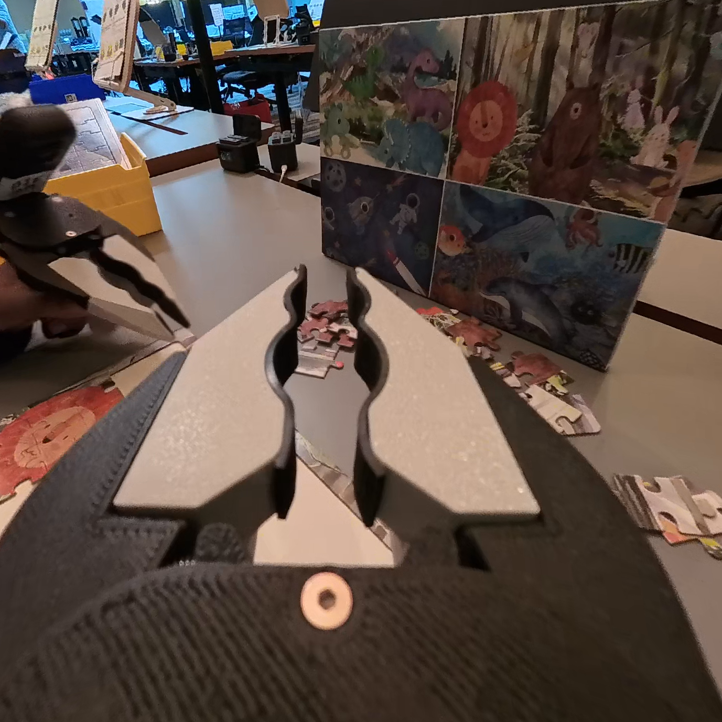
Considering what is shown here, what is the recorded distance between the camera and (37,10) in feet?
5.561

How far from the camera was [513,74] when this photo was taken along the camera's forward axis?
26.5cm

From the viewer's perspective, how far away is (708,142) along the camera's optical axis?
0.251 meters

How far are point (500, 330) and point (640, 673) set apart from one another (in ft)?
1.066

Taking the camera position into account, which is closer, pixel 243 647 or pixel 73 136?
pixel 243 647

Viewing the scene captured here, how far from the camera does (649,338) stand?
0.345m

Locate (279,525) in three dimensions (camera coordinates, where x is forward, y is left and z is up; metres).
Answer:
(0.246, 0.048, -0.088)

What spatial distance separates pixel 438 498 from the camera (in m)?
0.069

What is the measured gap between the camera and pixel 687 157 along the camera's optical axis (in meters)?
0.231

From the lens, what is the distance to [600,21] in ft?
0.740

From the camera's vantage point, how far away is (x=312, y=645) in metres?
0.050

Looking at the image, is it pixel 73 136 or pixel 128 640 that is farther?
pixel 73 136

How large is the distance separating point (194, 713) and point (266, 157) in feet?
2.995

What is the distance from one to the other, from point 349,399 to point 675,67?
0.268m

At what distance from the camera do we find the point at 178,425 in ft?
0.251

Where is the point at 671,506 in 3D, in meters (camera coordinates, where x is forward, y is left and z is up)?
(0.245, -0.159, -0.072)

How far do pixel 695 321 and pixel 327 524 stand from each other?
1.075 feet

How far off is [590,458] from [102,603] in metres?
0.274

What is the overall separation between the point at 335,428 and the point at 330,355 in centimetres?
7.5

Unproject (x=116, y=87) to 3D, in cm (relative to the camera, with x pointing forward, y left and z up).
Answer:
(101.0, 66.9, 74.6)
